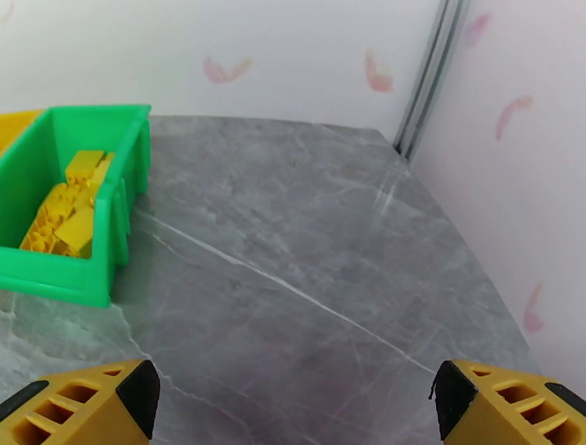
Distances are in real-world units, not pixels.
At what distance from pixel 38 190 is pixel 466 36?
56.5 cm

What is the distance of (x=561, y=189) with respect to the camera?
10.30 inches

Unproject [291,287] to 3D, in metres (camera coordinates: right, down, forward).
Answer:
(-0.001, 0.049, 0.248)

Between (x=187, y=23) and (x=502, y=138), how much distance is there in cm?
42.9

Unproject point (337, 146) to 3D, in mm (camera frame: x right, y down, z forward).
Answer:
(62, -104, 444)

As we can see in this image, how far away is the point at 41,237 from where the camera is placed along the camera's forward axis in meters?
0.20

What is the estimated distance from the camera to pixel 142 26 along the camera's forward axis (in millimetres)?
334

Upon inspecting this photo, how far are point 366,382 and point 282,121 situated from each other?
38.1 cm

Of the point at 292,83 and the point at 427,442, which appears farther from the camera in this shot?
the point at 292,83

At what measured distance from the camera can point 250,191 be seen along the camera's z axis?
1.077ft

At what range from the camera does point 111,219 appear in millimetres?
184

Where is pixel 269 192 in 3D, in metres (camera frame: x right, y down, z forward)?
(-0.024, -0.030, 0.333)

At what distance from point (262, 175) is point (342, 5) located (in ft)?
0.87

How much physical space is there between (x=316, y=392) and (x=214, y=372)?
0.07 metres

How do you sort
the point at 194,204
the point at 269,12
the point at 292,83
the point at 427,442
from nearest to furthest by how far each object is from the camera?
the point at 427,442
the point at 194,204
the point at 269,12
the point at 292,83

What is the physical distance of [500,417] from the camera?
0.06m

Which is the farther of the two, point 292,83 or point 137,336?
point 292,83

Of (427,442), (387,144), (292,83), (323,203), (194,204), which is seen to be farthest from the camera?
(387,144)

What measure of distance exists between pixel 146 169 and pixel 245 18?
9.66 inches

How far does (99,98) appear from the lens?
1.247 ft

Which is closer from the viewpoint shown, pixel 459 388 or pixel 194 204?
pixel 459 388

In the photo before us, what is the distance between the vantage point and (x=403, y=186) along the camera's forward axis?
1.308 ft

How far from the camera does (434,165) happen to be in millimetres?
471
